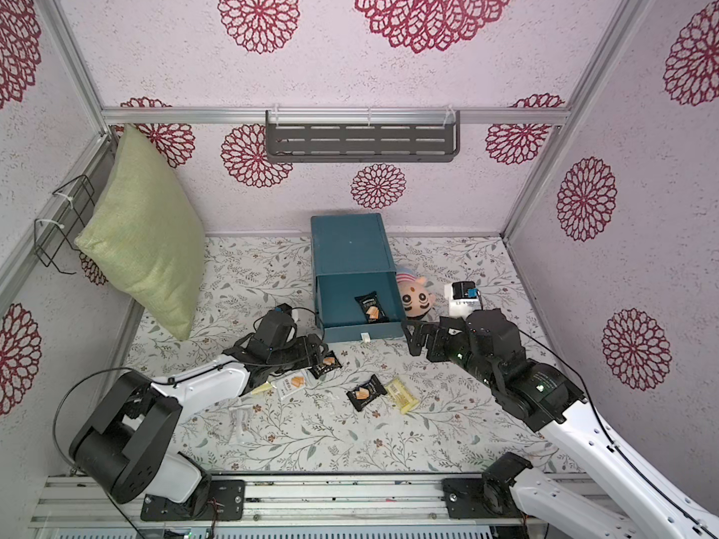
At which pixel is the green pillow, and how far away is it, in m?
(156, 257), 0.858 m
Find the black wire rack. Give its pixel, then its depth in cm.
(56, 239), 77.0 cm
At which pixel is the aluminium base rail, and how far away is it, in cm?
(401, 499), 77.2 cm
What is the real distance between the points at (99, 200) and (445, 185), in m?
0.95
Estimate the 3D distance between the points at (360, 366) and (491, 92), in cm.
76.1
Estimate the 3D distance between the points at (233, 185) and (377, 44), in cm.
54.8
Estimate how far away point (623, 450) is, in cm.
45.0
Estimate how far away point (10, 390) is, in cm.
69.2
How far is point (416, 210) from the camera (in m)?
1.23
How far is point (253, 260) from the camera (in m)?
1.18
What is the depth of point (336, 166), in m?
1.11
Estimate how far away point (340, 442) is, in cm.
83.2
